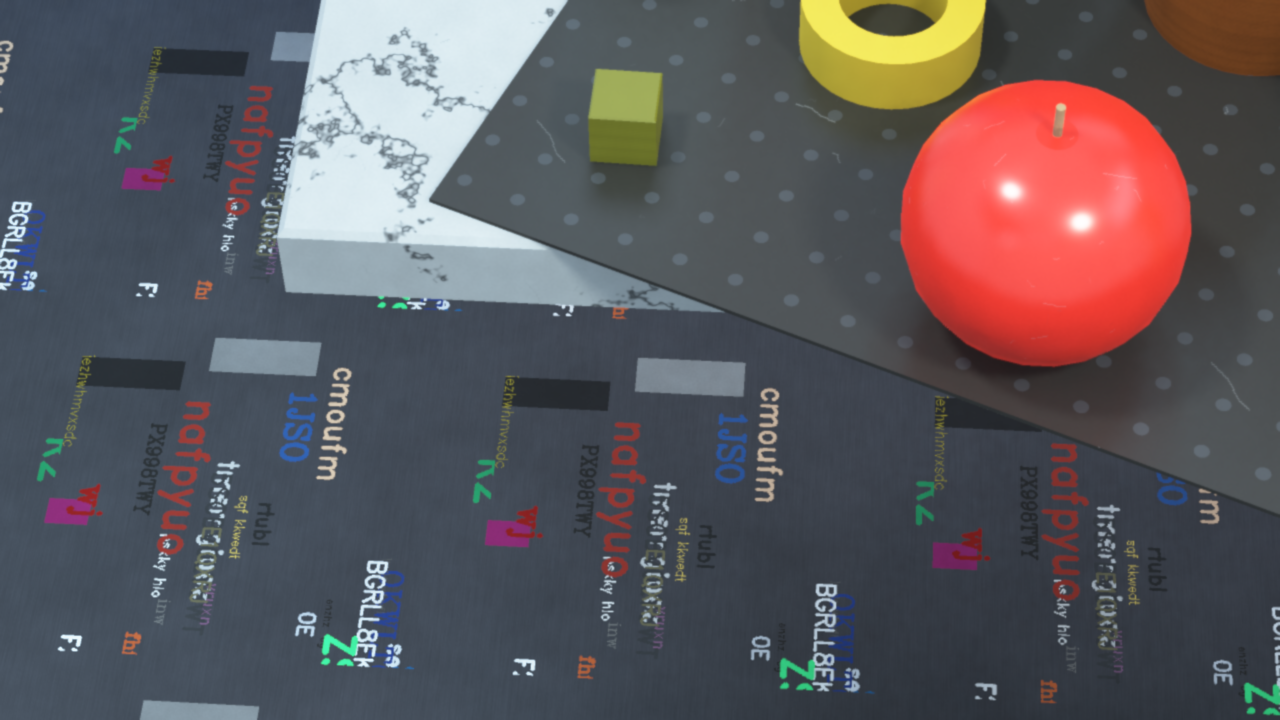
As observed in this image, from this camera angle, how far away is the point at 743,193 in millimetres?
871

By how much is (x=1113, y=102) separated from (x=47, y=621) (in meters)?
0.92

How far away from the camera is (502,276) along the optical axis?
2.869 ft

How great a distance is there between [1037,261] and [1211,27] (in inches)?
5.52

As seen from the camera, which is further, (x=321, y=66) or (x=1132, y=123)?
(x=321, y=66)

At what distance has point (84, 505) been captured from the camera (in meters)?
1.63

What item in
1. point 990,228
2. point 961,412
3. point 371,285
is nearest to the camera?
point 990,228

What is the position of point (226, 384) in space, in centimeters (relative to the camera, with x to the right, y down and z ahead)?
(-22.7, 1.3, 168.0)

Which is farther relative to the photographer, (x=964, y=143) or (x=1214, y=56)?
(x=1214, y=56)

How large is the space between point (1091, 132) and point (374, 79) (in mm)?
226

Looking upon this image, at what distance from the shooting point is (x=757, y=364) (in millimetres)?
1684

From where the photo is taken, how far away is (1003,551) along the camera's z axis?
160.5 centimetres

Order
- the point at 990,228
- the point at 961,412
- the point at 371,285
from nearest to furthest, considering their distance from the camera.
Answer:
the point at 990,228 < the point at 371,285 < the point at 961,412

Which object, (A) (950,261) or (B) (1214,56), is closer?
(A) (950,261)

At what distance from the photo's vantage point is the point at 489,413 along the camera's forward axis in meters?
1.67

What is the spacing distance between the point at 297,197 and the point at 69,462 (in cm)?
80.9

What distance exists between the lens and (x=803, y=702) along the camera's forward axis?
1550 mm

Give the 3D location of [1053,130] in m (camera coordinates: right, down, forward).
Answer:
(0.106, -0.059, 0.787)

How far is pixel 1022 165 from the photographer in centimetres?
78.4

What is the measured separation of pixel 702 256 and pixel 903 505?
785 millimetres

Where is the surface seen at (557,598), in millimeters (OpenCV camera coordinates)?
(-43, 124, 1591)

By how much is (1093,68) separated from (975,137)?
118 mm

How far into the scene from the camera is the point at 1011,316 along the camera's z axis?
79.0 centimetres
